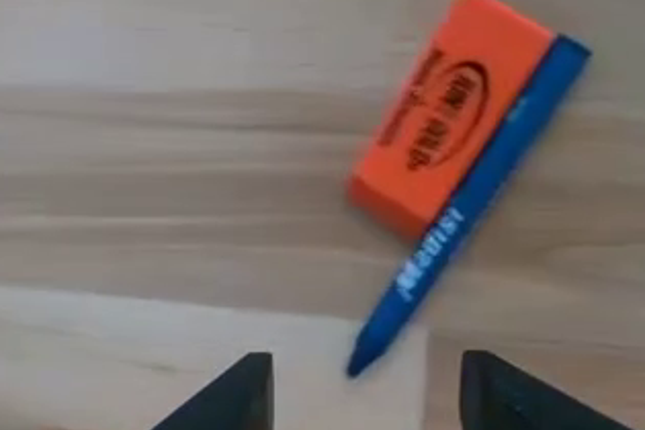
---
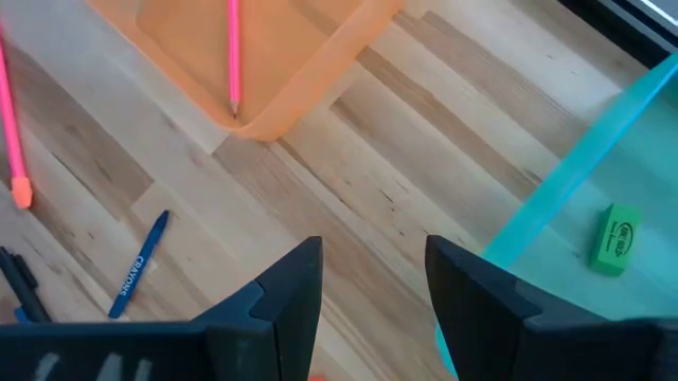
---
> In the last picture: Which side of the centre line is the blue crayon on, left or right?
left
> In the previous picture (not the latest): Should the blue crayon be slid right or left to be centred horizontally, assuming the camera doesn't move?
left
